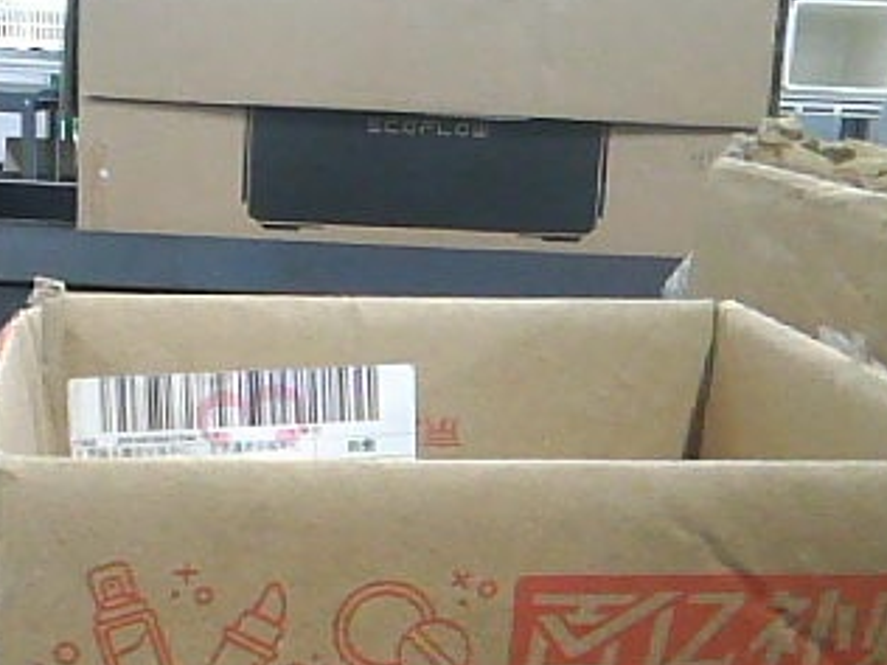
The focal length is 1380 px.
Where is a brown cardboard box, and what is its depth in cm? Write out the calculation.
Position in the image: (217, 18)
Opposite edges: (73, 63), (769, 94)
Size in the image = √((769 − 73)² + (94 − 63)²) = 697 px
Physical size ≈ 45.6 cm
Depth = focal length × physical size / size in the image = 1380 × 45.6 / 697 = 90.3 cm
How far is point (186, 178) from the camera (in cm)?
90.6
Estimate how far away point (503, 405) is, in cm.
39.2
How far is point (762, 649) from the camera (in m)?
0.249
